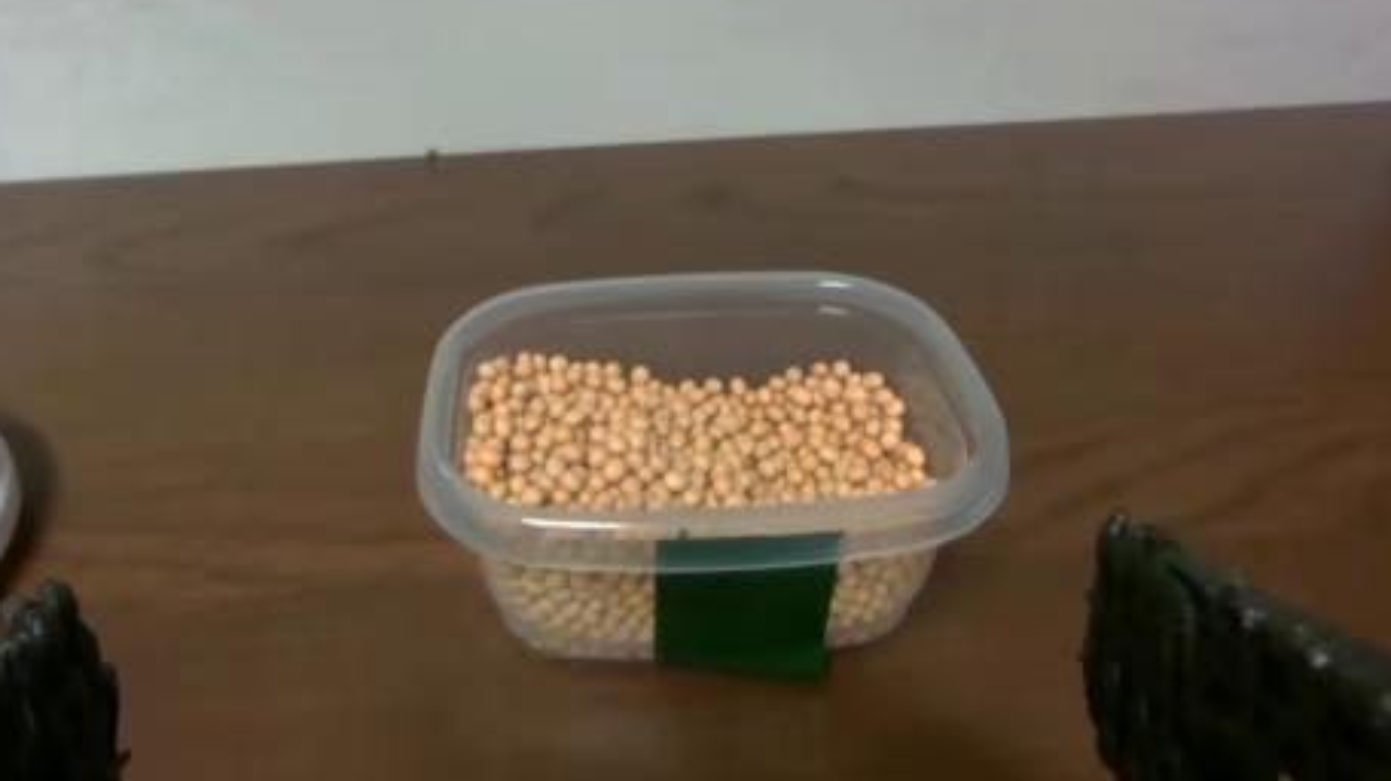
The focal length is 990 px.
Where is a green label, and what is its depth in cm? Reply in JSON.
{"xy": [742, 617], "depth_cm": 26.5}
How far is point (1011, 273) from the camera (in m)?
0.469
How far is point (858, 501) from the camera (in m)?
0.242
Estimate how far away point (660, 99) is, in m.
0.602
